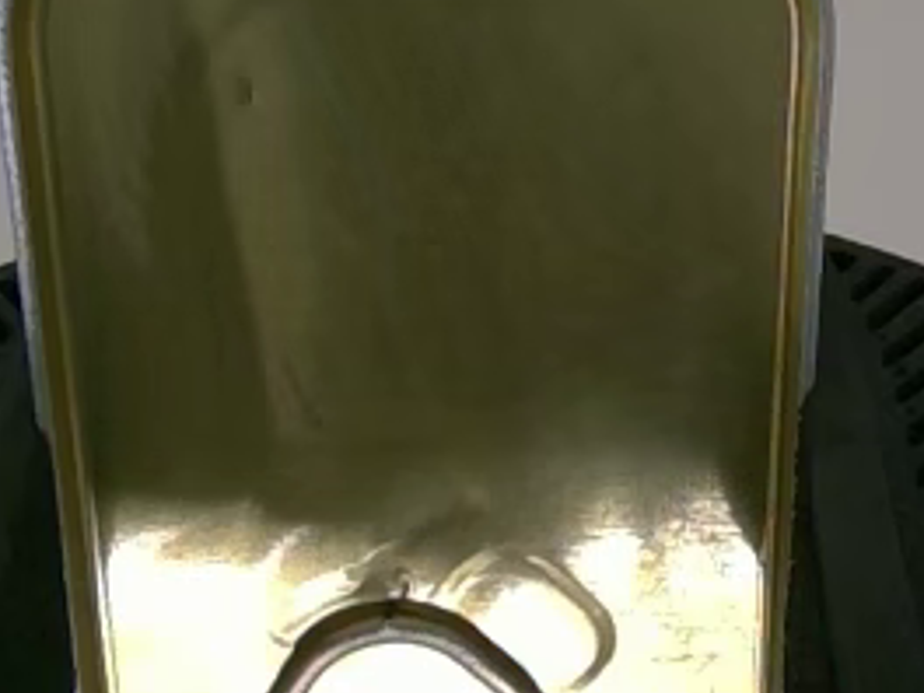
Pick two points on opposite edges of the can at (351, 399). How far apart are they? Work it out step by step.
Actual span: about 5.3 cm
Opposite edges: (36, 399), (799, 399)
Apparent span = 799 - 36 = 763 px
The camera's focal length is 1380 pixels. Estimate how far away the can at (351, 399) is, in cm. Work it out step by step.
Distance = focal length * actual span / apparent span = 1380 * 5.3 / 763 = 9.6 cm
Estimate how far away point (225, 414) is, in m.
0.096
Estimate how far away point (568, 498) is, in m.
0.098
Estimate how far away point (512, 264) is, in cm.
9.6
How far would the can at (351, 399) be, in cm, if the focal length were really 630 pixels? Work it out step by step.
Distance = focal length * actual span / apparent span = 630 * 5.3 / 763 = 4.4 cm
